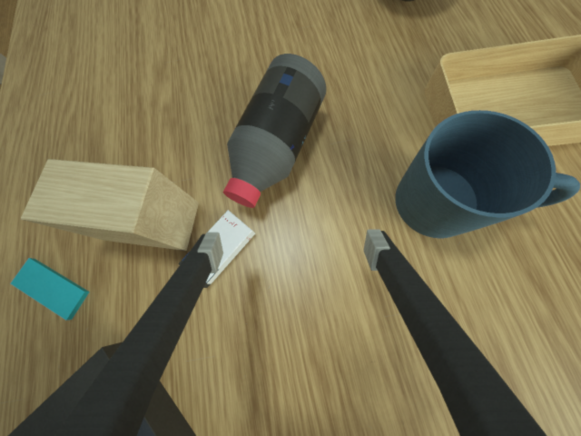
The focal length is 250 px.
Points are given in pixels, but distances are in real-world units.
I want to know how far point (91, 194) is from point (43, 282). 14 centimetres.
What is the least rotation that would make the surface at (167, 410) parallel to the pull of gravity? 0°.
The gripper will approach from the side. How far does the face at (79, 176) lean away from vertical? 90°.
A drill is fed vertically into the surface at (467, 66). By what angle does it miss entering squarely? 90°.
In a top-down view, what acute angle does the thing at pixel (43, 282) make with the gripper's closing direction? 26°.
